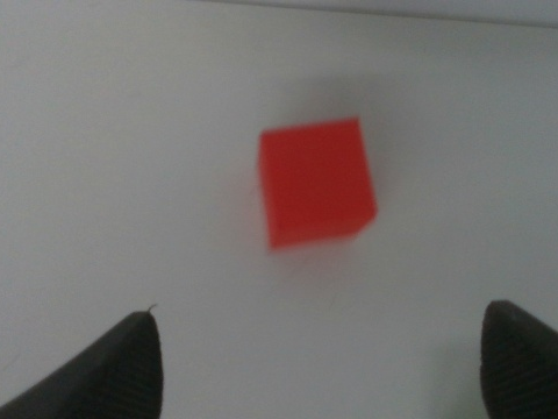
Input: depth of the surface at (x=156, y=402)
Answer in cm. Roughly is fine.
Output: Somewhere near 12 cm.
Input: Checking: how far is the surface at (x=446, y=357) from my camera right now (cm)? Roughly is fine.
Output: It's roughly 29 cm from the lens.
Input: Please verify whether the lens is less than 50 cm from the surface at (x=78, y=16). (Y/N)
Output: Y.
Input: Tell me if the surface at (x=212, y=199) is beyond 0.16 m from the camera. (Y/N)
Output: Y.
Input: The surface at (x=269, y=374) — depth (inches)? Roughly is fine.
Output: The camera is 11 in from the surface at (x=269, y=374).
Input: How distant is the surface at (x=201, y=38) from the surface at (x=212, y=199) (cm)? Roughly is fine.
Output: About 10 cm.
